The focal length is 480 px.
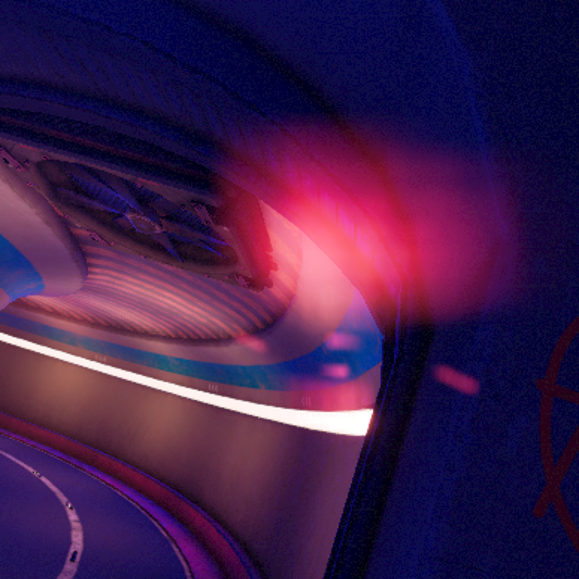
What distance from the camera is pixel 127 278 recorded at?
24.1 metres

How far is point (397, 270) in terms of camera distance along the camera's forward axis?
5504 millimetres

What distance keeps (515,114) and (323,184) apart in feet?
11.1

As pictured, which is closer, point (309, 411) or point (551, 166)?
point (551, 166)

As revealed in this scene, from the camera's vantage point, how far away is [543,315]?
8.54ft

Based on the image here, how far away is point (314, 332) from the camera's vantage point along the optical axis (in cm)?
1579

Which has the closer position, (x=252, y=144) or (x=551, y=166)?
(x=551, y=166)

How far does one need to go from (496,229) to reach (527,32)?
136cm

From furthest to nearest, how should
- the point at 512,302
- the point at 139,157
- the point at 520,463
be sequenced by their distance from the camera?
the point at 139,157, the point at 512,302, the point at 520,463

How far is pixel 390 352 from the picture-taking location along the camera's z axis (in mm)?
7285

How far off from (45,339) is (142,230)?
41.3 metres

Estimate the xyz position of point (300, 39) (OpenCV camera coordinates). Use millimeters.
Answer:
(174, -2720, 5801)

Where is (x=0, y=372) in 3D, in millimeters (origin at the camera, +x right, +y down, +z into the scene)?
(-27816, 8518, 49091)

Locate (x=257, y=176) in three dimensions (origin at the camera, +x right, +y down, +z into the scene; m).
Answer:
(-0.49, -1.84, 8.59)

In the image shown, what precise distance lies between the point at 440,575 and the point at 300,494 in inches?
679

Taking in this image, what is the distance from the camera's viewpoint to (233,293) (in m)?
20.2

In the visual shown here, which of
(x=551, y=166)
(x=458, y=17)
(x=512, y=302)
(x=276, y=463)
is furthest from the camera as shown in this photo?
(x=276, y=463)

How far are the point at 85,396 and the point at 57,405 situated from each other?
131 inches

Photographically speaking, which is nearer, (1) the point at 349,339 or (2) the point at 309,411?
(1) the point at 349,339

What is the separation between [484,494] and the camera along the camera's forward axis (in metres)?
2.30

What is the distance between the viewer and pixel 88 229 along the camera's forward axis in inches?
578

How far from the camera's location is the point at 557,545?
218 cm

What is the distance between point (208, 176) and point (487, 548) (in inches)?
340
